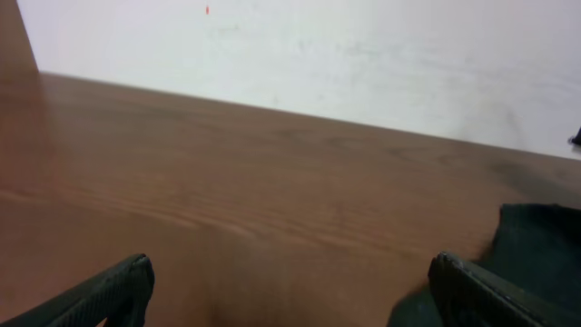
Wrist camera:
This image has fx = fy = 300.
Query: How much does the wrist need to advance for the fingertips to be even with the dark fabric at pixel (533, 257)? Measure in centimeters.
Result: Estimated 18.9 centimeters.
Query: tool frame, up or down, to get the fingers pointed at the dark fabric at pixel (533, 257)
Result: Shift down.
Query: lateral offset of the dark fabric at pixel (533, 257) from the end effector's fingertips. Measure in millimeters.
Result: Probably 283 millimeters right.
